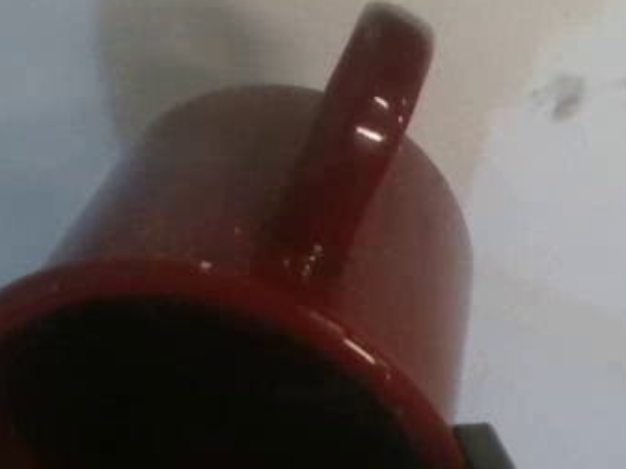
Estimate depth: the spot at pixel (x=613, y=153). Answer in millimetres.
About 292 mm
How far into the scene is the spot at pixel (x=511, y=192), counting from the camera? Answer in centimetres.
About 29.5 cm
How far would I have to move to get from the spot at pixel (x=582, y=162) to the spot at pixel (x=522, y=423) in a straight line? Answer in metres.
About 0.072 m
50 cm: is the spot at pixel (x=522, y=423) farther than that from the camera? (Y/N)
N
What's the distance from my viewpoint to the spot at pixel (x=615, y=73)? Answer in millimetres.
About 288 mm
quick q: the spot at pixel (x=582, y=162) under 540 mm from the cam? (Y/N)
Y
